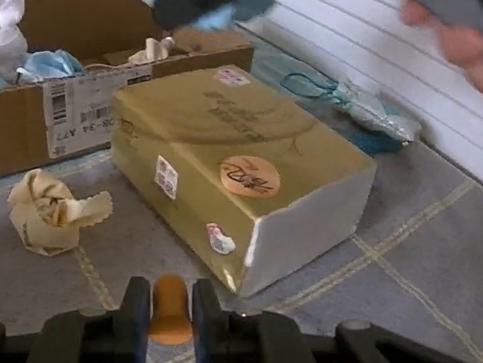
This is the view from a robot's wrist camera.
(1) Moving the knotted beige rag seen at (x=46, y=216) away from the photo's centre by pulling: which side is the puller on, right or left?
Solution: left
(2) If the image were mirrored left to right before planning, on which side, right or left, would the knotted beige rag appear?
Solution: right
